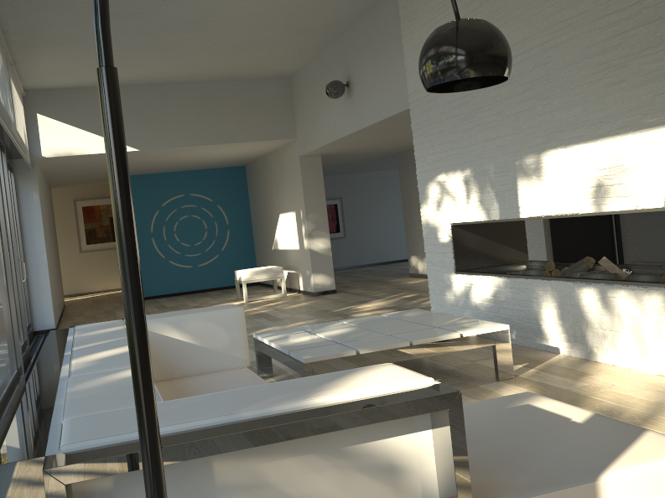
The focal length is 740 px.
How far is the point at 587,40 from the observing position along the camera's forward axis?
13.8ft

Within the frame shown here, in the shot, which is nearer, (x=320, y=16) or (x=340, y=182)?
(x=320, y=16)

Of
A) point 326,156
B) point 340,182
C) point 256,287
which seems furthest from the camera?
point 340,182

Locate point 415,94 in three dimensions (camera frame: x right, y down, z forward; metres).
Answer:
(0.70, -1.31, 6.30)

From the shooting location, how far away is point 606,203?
4207 millimetres

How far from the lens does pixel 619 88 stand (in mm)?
4013

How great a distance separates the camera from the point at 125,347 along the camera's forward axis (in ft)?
8.14

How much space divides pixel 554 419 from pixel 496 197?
3.32 m

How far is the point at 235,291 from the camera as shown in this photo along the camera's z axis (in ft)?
41.8

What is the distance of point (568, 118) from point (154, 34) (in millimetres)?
4511

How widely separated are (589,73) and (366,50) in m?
3.71

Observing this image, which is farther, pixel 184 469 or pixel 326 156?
pixel 326 156

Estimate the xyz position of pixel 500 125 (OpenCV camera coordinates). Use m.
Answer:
(1.15, -0.85, 5.14)

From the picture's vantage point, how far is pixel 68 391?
71.1 inches

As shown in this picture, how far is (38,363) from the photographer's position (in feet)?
7.87

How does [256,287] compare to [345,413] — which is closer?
[345,413]

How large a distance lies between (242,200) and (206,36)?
6002 mm

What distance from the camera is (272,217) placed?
12028 mm

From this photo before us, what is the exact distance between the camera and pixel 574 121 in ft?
14.4

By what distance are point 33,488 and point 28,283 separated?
850cm

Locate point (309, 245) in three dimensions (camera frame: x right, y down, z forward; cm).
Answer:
(-33, -5, 1030)

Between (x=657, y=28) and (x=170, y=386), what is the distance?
2894mm

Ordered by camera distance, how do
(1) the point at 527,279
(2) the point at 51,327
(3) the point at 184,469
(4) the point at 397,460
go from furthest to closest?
1. (2) the point at 51,327
2. (1) the point at 527,279
3. (4) the point at 397,460
4. (3) the point at 184,469
